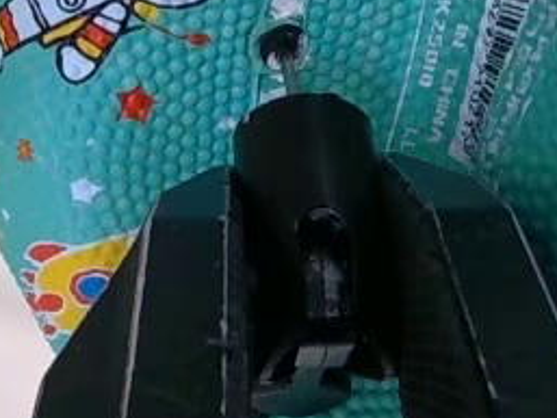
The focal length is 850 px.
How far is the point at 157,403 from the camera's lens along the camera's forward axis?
0.064 meters

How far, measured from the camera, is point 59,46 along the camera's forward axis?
0.111m

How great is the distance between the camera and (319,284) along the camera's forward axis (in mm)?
86

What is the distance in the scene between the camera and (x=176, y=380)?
0.214ft

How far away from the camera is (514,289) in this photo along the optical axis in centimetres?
7.4

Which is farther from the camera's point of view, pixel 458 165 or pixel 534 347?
pixel 458 165

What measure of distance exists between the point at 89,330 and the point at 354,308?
28mm

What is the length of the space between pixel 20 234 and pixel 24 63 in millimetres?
25

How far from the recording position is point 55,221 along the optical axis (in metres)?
0.118

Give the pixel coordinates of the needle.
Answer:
[282, 48]

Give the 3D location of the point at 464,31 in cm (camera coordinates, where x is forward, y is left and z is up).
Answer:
(10.1, -2.2, 2.1)

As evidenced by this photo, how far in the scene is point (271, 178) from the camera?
0.305 ft

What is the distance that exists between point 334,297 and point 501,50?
0.117ft

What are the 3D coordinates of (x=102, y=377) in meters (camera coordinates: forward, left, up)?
(0.066, 0.014, -0.013)

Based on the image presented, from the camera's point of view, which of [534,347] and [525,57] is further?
[525,57]

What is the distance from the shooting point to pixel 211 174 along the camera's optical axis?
3.73 inches

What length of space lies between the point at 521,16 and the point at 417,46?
13 millimetres
